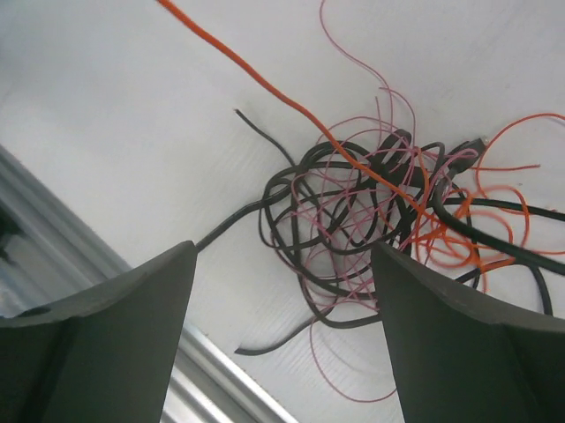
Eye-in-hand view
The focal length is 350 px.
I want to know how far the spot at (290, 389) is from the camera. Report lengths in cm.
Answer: About 28.7 cm.
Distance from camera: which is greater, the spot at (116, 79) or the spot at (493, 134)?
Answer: The spot at (116, 79).
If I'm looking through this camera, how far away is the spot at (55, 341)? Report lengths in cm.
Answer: About 6.1 cm.
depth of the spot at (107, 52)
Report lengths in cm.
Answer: About 32.8 cm.
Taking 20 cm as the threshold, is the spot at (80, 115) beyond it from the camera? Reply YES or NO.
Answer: YES.
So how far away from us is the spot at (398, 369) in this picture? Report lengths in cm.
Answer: About 11.7 cm.
